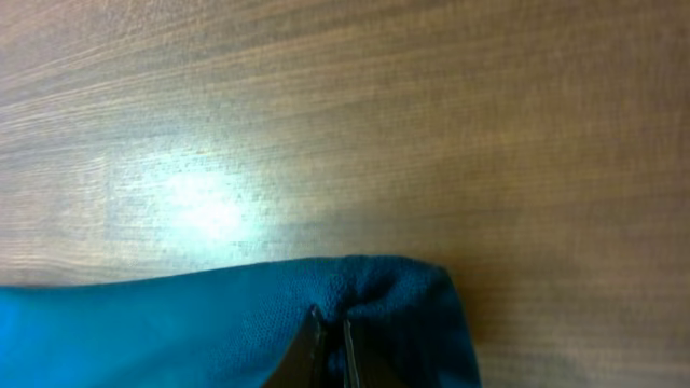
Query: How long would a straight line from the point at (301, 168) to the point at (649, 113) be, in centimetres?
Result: About 12.7 cm, straight-line.
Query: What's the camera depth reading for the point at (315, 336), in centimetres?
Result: About 7.2 cm from the camera.
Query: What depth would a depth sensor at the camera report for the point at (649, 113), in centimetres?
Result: Maybe 11.1 cm.
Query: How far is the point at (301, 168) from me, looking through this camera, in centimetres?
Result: Maybe 15.8 cm.
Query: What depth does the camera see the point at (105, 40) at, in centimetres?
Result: That's 22.5 cm.
